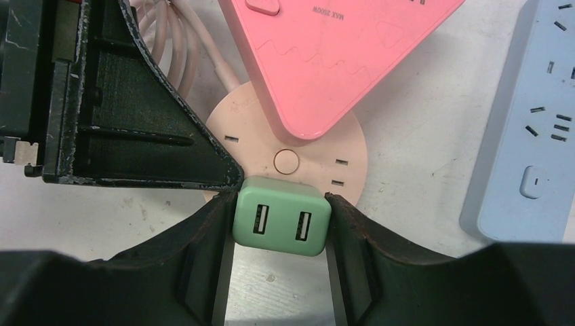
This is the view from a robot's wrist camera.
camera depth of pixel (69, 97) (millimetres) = 113
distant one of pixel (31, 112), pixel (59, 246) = pixel (59, 246)
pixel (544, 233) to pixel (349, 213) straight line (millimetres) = 130
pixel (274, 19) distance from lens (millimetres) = 138
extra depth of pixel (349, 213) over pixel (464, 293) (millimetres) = 70
